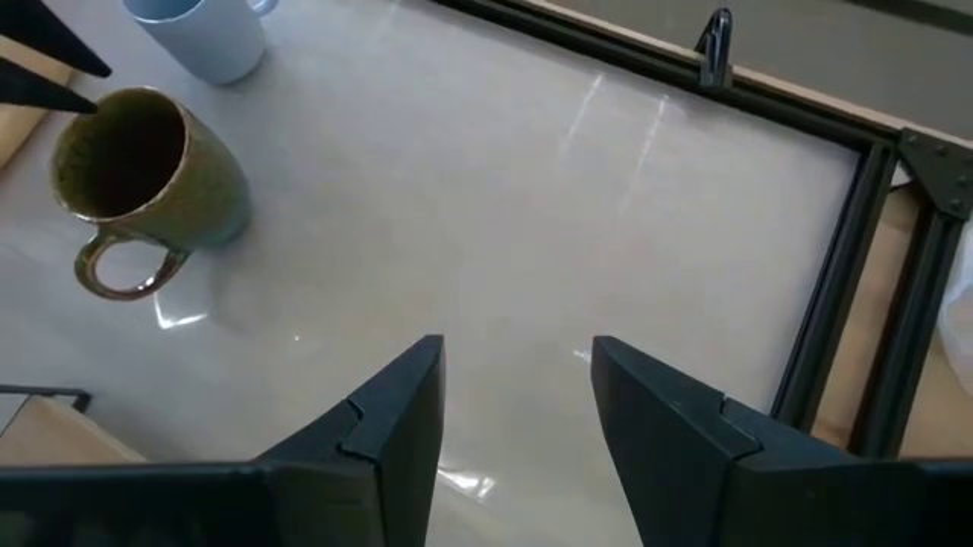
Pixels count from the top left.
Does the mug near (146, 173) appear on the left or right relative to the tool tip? left
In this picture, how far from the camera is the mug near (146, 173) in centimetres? 39 cm
